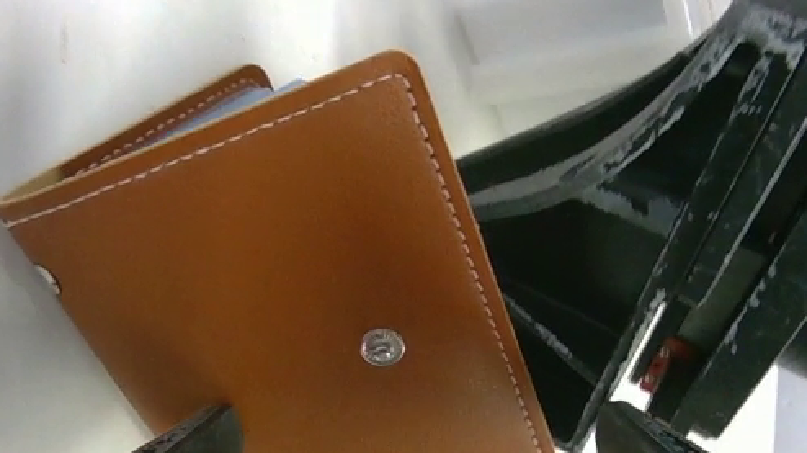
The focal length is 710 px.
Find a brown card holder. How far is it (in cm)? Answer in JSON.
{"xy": [254, 241], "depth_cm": 12.8}
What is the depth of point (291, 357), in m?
0.14
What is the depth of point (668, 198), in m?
0.13
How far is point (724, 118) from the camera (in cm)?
12.2
